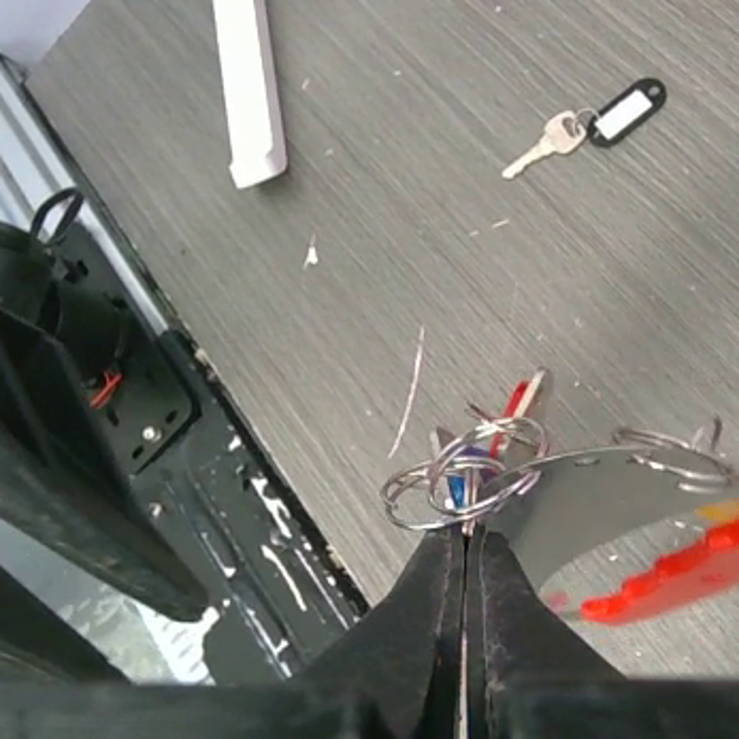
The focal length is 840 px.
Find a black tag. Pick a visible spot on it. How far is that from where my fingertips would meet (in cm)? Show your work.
Where the fingertips would meet: at (466, 544), depth ≈ 14.9 cm
Black tag: at (639, 103), depth ≈ 45.8 cm
Forward = object depth − fingertip depth = 45.8 − 14.9 = 30.9 cm
Right of the fingertips ≈ 9.1 cm
Down from the fingertips ≈ -20.5 cm
Straight-line distance = √(forward² + right² + down²) = √(30.9² + 9.1² + (-20.5)²) = 38.2 cm
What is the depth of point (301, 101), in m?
0.551
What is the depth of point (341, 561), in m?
0.492
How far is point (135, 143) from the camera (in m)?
0.605
